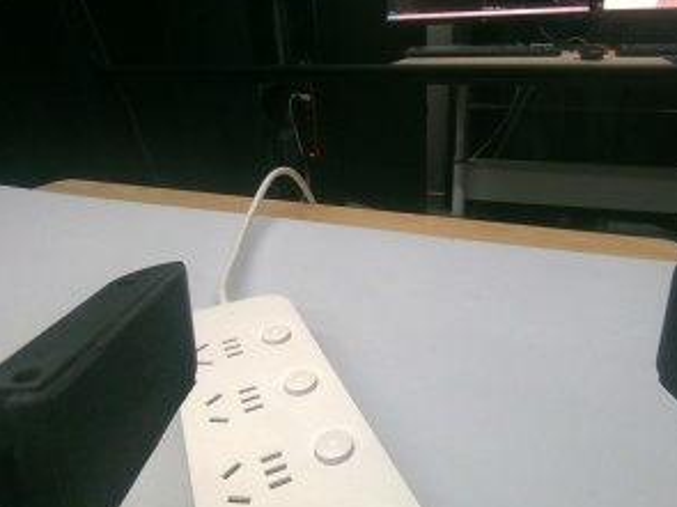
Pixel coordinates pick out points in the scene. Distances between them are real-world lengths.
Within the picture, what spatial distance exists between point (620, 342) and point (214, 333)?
22.9 centimetres

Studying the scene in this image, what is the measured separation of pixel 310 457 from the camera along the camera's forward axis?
183mm

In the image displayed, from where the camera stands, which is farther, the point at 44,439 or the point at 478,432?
the point at 478,432

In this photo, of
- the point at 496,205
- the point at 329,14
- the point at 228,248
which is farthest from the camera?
the point at 329,14

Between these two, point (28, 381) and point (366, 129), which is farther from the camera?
point (366, 129)

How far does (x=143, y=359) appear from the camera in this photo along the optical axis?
76 millimetres

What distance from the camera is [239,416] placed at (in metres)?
0.206

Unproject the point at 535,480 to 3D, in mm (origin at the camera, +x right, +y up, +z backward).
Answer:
(81, -94, -201)

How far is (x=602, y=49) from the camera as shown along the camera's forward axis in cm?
121.3

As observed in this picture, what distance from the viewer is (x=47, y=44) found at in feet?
3.446

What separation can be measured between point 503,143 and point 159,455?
6.483 ft

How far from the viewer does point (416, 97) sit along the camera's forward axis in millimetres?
2031

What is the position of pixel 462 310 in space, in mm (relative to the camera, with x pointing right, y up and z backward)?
(82, -38, -325)

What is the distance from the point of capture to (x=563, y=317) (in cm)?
30.9

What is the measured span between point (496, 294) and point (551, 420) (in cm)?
12.2

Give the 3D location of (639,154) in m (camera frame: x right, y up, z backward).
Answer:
(1.116, 0.367, -1.770)

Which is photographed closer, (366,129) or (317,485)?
(317,485)

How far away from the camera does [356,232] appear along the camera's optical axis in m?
0.461

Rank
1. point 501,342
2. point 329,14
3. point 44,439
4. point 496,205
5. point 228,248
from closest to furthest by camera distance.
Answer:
point 44,439
point 501,342
point 228,248
point 496,205
point 329,14

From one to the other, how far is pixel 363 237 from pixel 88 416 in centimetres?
39.0

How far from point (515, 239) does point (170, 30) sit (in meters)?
1.278

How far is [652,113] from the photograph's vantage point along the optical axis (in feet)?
5.589

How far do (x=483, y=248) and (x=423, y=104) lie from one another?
5.716ft
